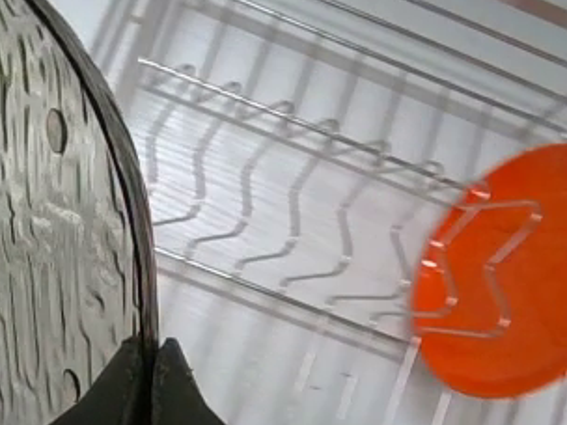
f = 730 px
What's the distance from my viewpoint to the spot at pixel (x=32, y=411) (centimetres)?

17.9 centimetres.

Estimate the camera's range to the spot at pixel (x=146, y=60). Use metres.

0.480 metres.

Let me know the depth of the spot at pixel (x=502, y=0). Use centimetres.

54.6 centimetres.

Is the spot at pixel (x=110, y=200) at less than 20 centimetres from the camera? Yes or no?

Yes.

